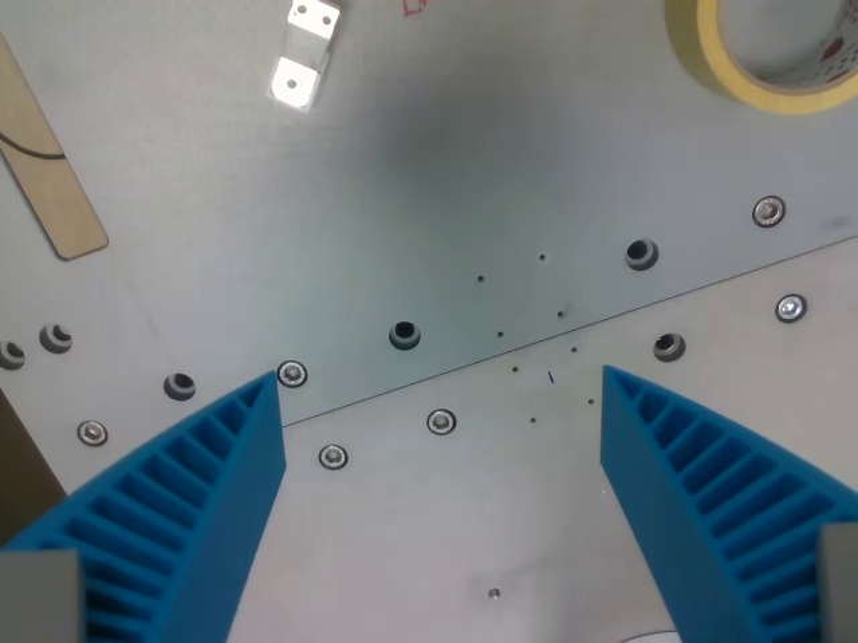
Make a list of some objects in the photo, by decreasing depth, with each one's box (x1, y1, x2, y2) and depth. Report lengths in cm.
- brown wooden strip: [0, 390, 66, 545]; 50.9 cm
- brown wooden strip: [0, 35, 109, 260]; 43.2 cm
- yellow masking tape roll: [665, 0, 858, 114]; 38.6 cm

